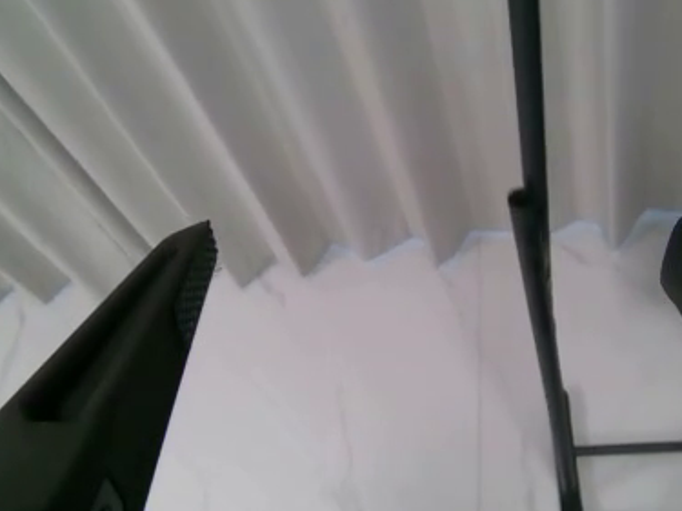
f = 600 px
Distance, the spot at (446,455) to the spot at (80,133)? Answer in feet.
3.3
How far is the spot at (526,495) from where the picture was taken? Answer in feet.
3.4
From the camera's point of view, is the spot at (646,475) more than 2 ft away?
Yes.
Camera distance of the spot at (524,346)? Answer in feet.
4.0
